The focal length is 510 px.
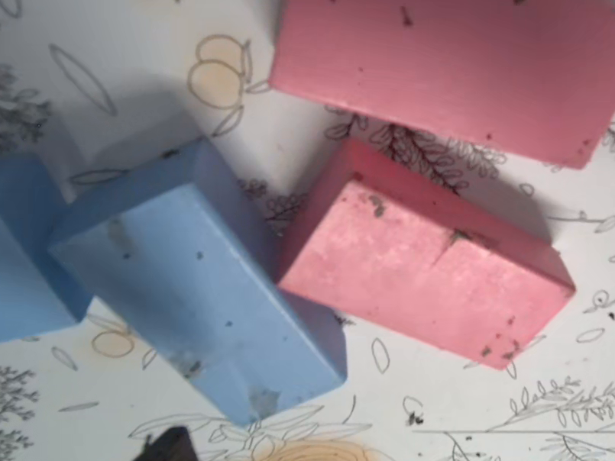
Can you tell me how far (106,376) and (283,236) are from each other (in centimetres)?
5.8

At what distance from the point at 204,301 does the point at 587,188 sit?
8.7 centimetres

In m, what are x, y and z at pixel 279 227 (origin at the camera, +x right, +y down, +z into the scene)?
(-0.005, -0.001, 0.119)

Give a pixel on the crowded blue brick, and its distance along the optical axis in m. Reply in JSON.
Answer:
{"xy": [196, 280], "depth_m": 0.107}

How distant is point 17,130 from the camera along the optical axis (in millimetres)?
105

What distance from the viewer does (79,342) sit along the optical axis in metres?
0.14

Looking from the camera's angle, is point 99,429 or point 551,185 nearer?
point 551,185

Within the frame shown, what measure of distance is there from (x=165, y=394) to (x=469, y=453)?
0.10m

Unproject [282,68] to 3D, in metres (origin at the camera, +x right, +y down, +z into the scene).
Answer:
(-0.003, -0.024, 0.080)

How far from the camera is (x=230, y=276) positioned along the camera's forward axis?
0.11 meters

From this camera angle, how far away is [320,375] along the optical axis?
12.5 centimetres

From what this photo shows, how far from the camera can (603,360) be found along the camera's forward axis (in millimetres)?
146

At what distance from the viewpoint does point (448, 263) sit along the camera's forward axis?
106 mm

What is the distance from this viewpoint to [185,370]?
122mm

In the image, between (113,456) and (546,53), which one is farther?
(113,456)

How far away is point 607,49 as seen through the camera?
75mm

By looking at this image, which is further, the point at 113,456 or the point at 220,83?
the point at 113,456
